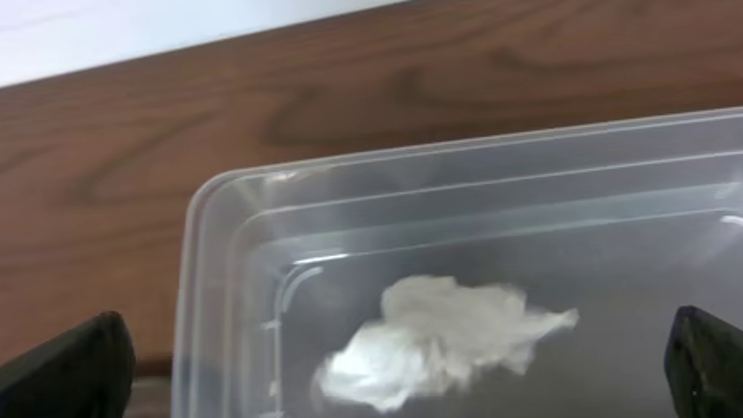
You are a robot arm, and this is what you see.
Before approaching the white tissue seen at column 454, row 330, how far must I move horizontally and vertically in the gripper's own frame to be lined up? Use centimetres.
Shift 2.9 cm right and 10.3 cm down.
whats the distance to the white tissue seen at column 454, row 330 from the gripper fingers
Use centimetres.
I'd put it at 16.3 cm.
